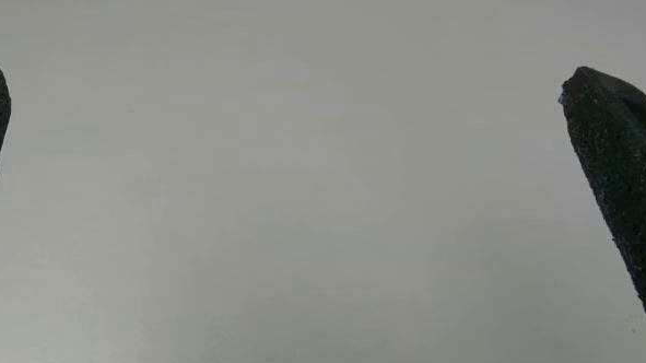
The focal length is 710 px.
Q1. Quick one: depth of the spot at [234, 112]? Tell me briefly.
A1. Close to 32.1 cm.

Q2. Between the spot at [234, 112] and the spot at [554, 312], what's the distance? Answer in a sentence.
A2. I'd say 15.5 cm.

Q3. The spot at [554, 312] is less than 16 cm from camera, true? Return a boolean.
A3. False

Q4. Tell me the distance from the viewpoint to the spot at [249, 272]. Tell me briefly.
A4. Close to 26.1 cm.

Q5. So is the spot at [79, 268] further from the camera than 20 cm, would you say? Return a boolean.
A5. True

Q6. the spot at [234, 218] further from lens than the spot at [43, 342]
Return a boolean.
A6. True

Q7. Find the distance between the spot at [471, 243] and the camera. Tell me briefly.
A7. Depth: 27.4 cm.

